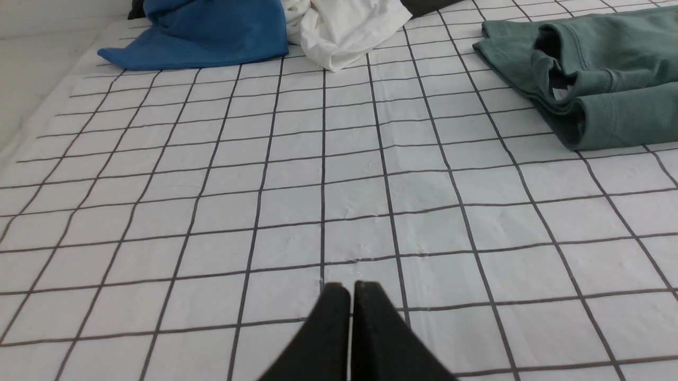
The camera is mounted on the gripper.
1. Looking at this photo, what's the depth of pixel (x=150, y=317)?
28.1 cm
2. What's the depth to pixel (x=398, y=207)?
33.0 cm
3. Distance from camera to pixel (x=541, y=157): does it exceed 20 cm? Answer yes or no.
yes
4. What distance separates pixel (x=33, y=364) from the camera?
26.3 cm
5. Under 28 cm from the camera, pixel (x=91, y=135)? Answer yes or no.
no
